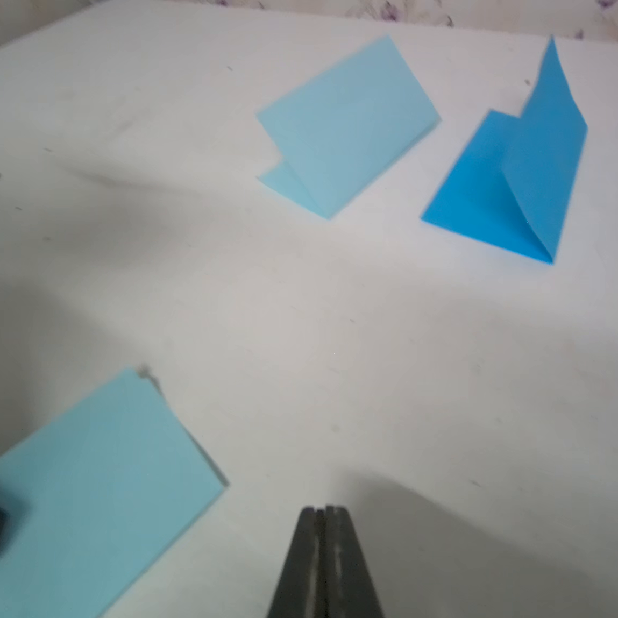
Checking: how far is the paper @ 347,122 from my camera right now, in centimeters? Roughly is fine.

21 centimeters

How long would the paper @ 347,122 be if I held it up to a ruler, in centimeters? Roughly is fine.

12 centimeters

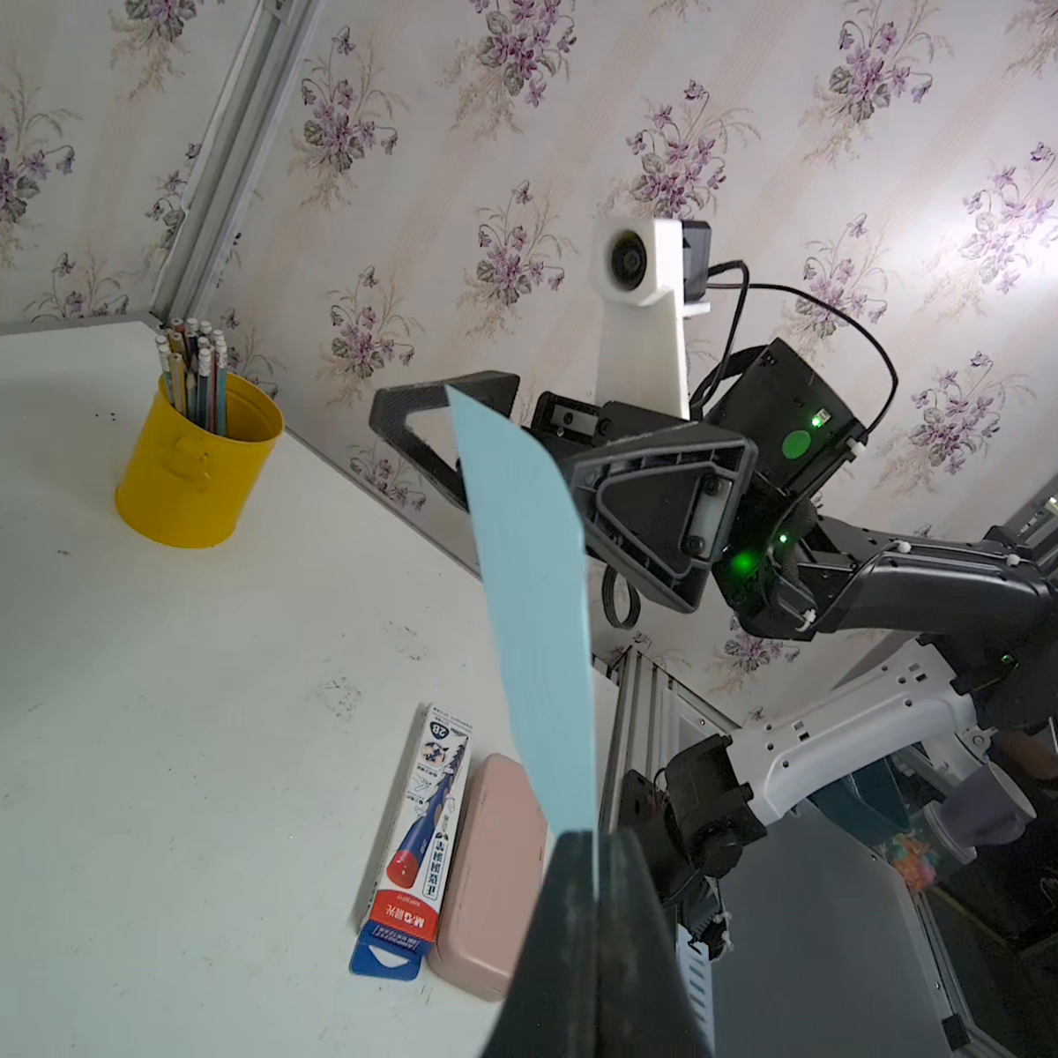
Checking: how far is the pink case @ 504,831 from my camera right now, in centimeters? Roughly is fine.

49 centimeters

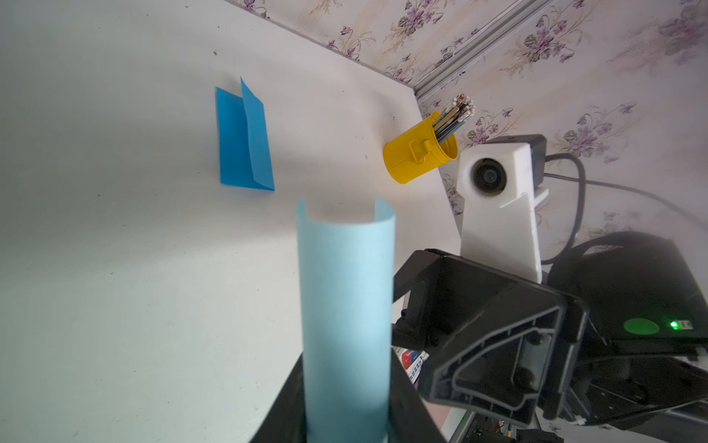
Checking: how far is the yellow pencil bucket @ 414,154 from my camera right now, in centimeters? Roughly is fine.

47 centimeters

